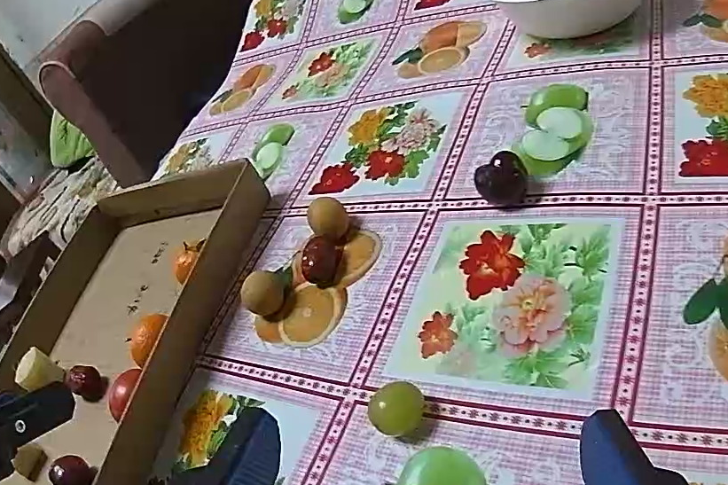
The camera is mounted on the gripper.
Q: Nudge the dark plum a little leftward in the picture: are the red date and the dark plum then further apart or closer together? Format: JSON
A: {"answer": "closer together"}
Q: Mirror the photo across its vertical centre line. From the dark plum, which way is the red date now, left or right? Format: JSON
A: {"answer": "right"}
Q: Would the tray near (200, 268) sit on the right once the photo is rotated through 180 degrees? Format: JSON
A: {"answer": "yes"}
